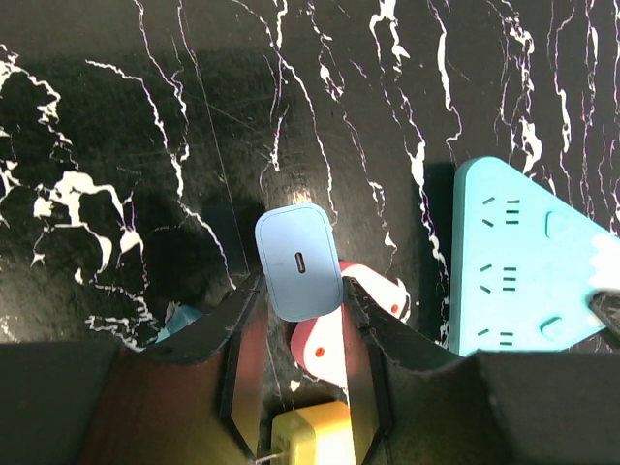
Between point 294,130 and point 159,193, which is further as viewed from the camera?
point 294,130

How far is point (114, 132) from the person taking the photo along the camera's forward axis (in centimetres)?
15.8

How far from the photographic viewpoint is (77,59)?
0.490 ft

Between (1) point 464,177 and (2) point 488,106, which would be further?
(2) point 488,106

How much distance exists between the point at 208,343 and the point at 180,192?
11.0 cm

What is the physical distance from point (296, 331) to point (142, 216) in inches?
3.81

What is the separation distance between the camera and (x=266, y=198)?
194mm

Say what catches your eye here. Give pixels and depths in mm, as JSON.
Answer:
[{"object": "light-blue plug", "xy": [298, 260], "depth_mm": 136}]

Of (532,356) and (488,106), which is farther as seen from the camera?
(488,106)

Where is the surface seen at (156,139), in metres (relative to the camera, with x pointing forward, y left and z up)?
(0.166, 0.069, 0.043)

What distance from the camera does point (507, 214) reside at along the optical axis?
228 mm

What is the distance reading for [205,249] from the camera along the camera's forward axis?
18.1 cm

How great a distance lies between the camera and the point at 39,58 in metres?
0.144

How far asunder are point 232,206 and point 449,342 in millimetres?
187

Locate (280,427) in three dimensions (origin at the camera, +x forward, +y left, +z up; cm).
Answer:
(19.6, 1.6, -10.0)

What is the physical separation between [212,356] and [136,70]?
14.3 cm

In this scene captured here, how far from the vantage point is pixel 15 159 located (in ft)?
0.468

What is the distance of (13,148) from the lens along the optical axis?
0.142 m
